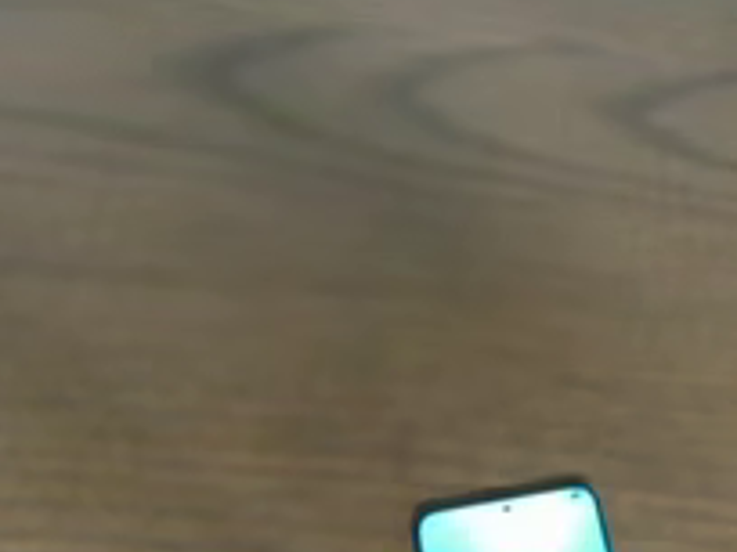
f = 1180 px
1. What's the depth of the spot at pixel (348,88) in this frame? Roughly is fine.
around 57 centimeters
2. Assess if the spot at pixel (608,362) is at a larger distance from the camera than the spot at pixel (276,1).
nope
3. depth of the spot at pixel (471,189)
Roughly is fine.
around 54 centimeters
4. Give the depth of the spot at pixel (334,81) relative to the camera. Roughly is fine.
around 57 centimeters
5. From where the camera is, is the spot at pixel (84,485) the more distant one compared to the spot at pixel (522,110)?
nope
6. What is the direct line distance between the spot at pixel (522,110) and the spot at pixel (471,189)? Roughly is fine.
around 5 centimeters
